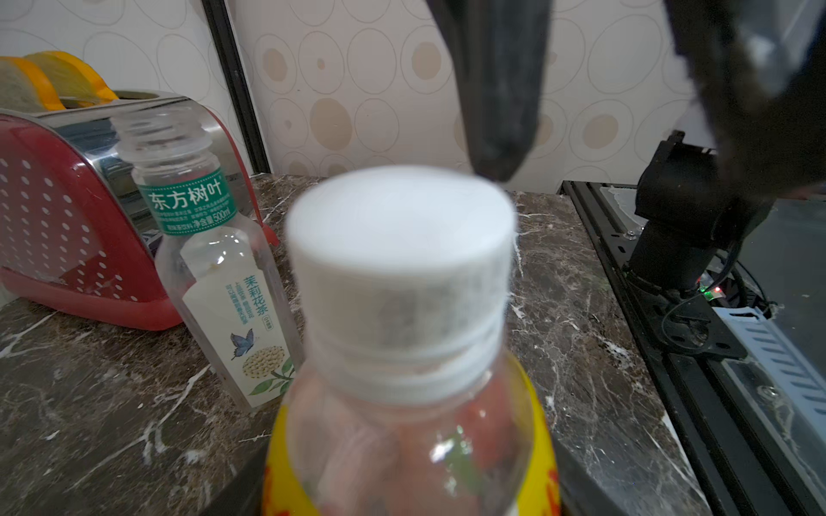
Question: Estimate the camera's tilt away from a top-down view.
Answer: 55 degrees

